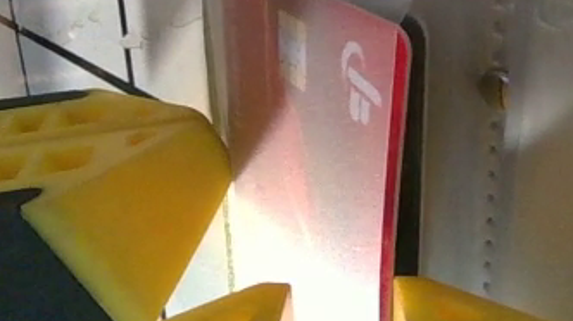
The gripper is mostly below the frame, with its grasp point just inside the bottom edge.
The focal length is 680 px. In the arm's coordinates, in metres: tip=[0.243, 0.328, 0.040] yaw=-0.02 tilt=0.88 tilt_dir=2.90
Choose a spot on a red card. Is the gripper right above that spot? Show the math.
Red card: at (325, 163)
Going straight down, the gripper lands at: (455, 250)
Error right in the picture ~ -0.027 m
Error up in the picture ~ 0.006 m
Picture right, in the arm's axes = (cos(yaw), sin(yaw)) = (cos(-0.02), sin(-0.02)) = (1.000, -0.020)
Picture up, in the arm's axes = (-sin(yaw), cos(yaw)) = (0.020, 1.000)
Move = error right * picture right + error up * picture up = -0.027 * (1.000, -0.020) + 0.006 * (0.020, 1.000) = (-0.027, 0.007) m
New position = tip + move = (0.243, 0.328) + (-0.027, 0.007) = (0.216, 0.335) m
Distance to move = sqrt((-0.027)**2 + 0.007**2) = 0.028 m
Lined up (within 0.02 m)? 0.028 >= 0.02, so no
